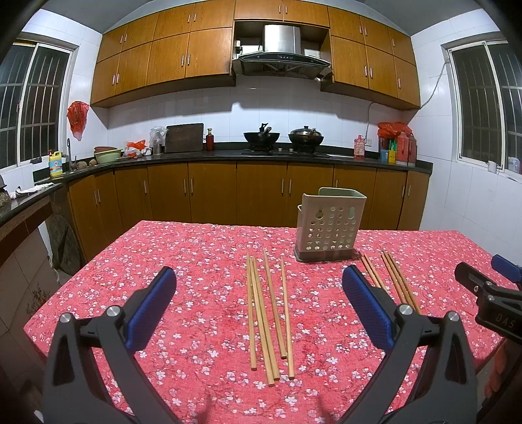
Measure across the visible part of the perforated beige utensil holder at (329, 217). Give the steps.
Real span: about 15.7 cm
Opposite edges: (327, 260), (333, 187)
Span in the image = sqrt((333 - 327)^2 + (260 - 187)^2) = 73 px
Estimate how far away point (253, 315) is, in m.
0.26
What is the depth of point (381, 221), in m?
1.65
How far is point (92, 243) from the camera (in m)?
1.16
